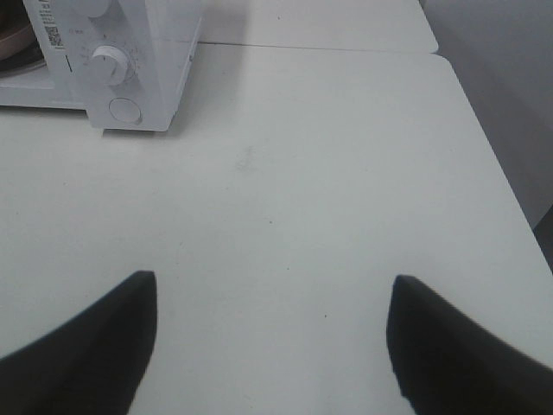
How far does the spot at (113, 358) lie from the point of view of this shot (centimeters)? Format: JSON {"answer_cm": 8.8}
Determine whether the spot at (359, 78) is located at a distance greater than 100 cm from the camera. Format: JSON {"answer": false}
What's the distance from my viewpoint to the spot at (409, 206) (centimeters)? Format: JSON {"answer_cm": 46.8}
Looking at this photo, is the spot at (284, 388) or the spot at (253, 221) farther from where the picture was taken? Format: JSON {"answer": "spot at (253, 221)"}
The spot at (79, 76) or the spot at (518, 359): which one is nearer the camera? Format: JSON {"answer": "spot at (518, 359)"}
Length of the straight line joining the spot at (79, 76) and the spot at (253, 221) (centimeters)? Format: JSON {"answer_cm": 24.0}
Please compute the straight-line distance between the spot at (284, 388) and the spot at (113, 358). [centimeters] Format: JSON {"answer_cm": 27.4}
